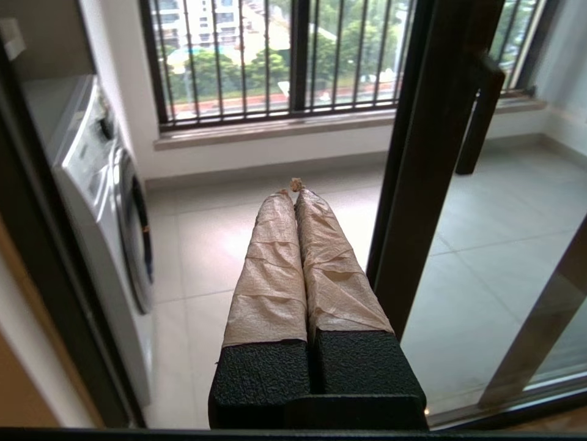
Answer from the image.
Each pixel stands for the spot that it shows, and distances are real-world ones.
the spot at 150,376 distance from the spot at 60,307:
29 inches.
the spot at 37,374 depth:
16 inches.
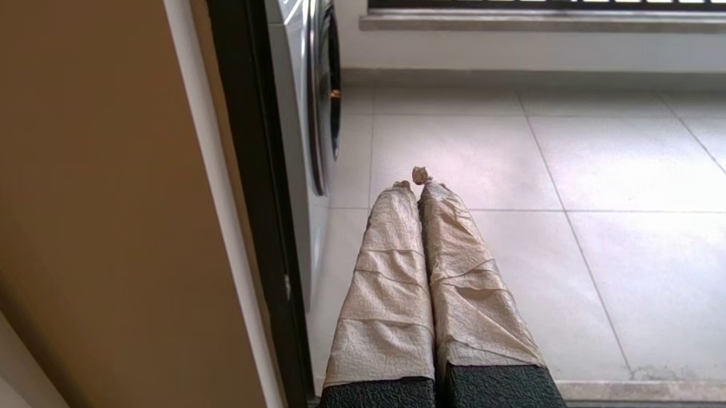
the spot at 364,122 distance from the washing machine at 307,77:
37 inches.
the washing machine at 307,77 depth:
37 inches.
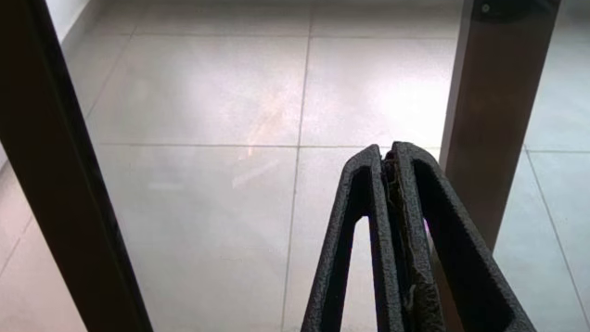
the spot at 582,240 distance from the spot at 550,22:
12 inches.
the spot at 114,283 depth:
32 inches.
